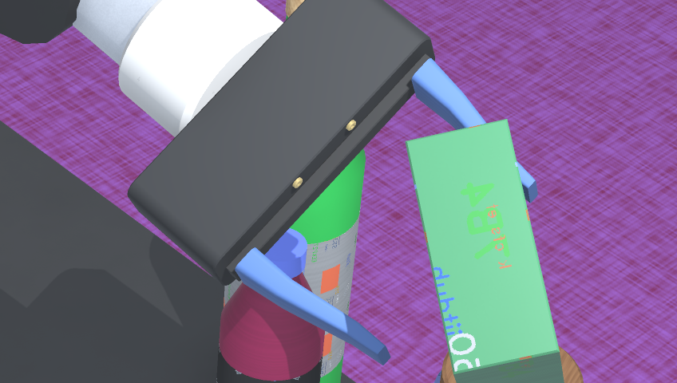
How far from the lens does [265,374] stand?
3.920ft

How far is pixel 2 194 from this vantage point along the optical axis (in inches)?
58.35

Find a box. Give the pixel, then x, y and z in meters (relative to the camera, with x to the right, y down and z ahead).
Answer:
(484,257), at (0.055, 0.025, 0.820)

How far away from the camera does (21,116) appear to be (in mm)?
2866

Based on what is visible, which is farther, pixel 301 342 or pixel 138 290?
pixel 138 290

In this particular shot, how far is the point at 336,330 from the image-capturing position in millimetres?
904

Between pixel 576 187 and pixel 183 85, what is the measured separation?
1960 mm

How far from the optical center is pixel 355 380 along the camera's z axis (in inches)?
99.15

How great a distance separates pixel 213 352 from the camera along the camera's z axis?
137.4 cm

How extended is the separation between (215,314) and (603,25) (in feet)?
6.058

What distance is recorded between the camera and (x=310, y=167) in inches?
36.28

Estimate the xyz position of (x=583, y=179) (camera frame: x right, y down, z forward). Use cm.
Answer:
(32.5, -1.5, 285.9)

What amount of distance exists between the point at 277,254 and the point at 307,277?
0.270 ft

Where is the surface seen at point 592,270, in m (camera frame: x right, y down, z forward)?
(0.320, 0.100, 2.712)

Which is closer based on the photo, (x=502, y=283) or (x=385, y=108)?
(x=502, y=283)

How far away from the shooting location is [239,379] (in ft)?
3.951

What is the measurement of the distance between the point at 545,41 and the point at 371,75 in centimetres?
221.1

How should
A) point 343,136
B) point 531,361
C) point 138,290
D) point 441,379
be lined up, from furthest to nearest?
point 138,290 → point 441,379 → point 343,136 → point 531,361
